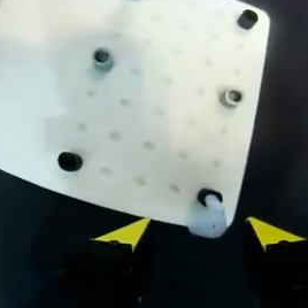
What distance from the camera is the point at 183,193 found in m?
0.14

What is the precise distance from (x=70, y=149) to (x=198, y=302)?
0.13 metres

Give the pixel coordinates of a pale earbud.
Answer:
(207,215)

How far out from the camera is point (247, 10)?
0.431ft

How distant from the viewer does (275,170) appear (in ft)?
0.48

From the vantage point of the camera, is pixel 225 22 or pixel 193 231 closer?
pixel 193 231

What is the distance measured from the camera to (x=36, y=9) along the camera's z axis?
5.37 inches

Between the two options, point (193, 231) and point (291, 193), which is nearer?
point (193, 231)

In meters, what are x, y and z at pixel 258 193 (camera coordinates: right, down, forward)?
(0.066, 0.027, 0.145)

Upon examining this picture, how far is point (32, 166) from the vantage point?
0.442 ft

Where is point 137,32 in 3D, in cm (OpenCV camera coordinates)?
(-1.3, -7.5, 13.9)

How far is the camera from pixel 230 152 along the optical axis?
0.14 metres

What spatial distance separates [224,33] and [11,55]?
0.14m

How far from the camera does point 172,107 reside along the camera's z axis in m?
0.14

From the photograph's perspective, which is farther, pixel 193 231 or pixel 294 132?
pixel 294 132

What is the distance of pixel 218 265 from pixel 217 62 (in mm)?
130

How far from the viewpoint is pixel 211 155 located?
0.14 m

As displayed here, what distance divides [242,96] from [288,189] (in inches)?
2.85
